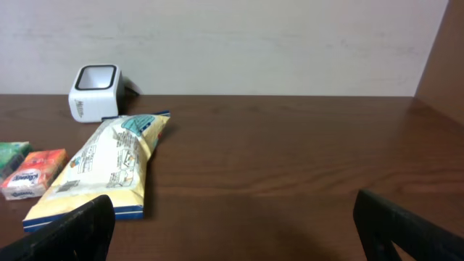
**Question:** Hit the yellow snack bag located at (105,170) sideways toward the farthest side edge of the frame. Which way is that, right or left?
**Answer:** right

**Question:** If I slice the image with a vertical cut through the gripper, which piece, right or left, would not contain the orange pack?
**Answer:** right

**Question:** A person stands in front of the camera, facing it. Which of their hands, right or left, is nearer to the orange pack?
**Answer:** right

